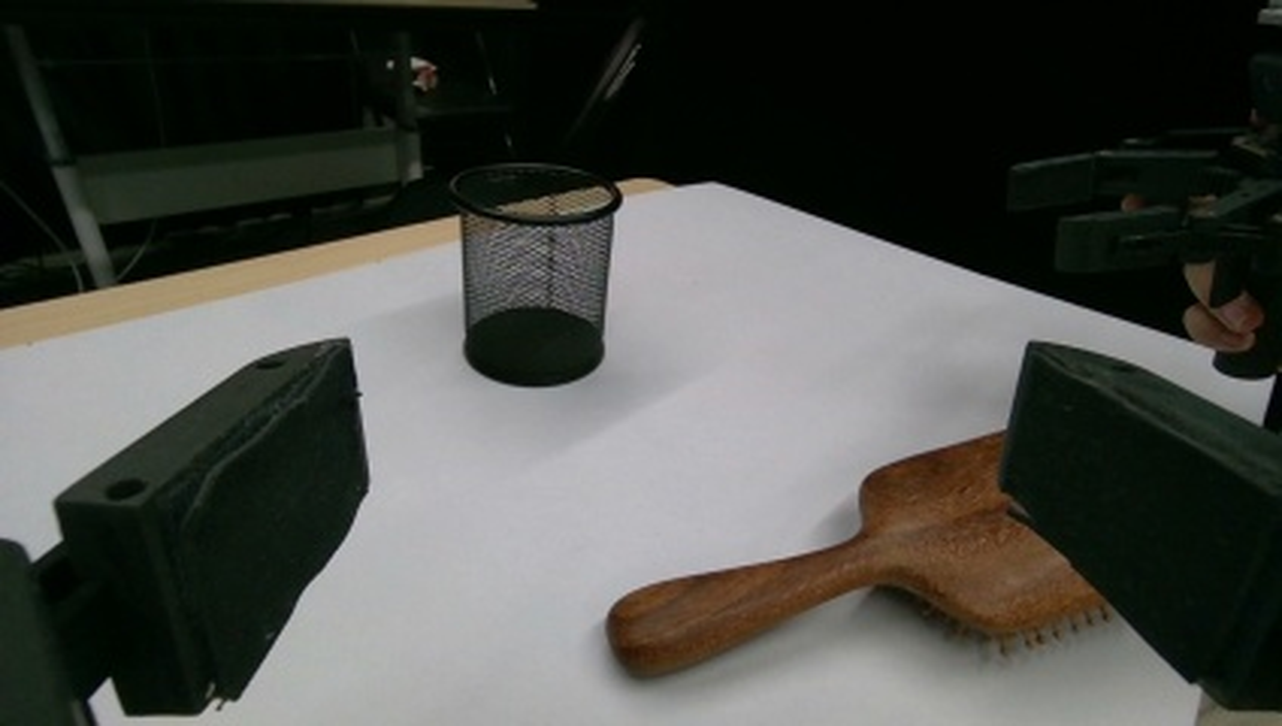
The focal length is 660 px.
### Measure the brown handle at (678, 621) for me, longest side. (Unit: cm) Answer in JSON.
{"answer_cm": 10.5}

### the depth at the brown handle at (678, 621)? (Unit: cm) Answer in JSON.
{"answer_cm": 22.0}

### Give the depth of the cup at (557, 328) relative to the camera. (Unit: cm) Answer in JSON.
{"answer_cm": 34.9}

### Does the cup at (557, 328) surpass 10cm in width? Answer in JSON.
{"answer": false}

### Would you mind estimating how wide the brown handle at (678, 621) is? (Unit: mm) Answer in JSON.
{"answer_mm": 23}

